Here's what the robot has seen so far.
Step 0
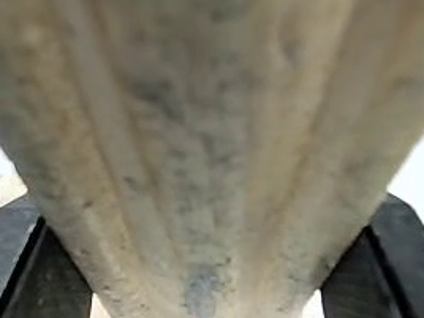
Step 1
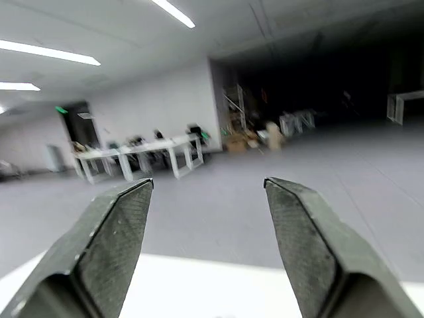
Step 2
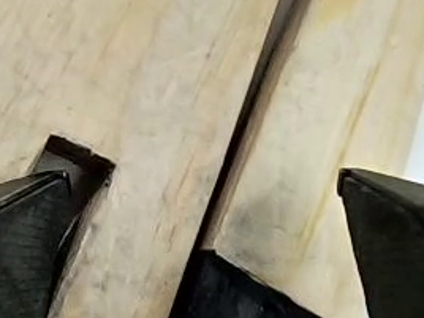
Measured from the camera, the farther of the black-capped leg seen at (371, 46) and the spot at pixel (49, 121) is the black-capped leg seen at (371, 46).
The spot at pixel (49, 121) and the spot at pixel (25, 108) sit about 0.6 cm from each other.
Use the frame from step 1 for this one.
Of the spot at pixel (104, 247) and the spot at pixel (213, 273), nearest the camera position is the spot at pixel (104, 247).
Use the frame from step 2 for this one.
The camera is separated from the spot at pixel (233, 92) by 11.1 cm.
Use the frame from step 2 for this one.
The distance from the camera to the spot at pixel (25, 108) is 10.3 cm.
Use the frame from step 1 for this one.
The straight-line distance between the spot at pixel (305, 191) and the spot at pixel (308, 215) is 1.2 cm.
